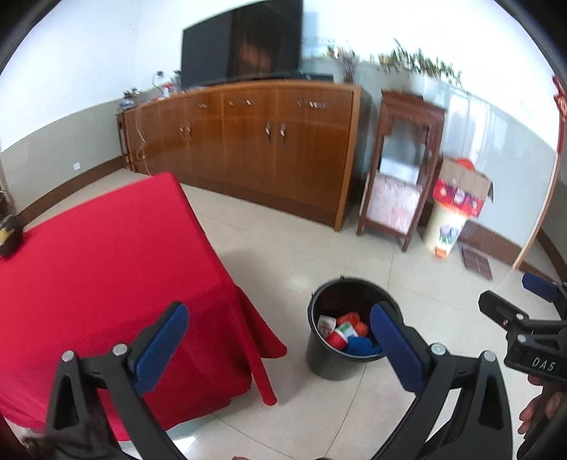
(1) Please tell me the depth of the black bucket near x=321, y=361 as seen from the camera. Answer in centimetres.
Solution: ~47.9 cm.
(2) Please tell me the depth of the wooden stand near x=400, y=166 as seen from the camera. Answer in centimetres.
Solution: ~99.3 cm.
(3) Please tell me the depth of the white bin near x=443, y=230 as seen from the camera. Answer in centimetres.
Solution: ~94.9 cm.
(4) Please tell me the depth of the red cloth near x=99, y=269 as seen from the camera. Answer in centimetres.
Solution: ~25.7 cm.
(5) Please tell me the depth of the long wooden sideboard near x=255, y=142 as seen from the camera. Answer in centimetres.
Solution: ~113.5 cm.
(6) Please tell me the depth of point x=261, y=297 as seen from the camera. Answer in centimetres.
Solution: ~80.2 cm.
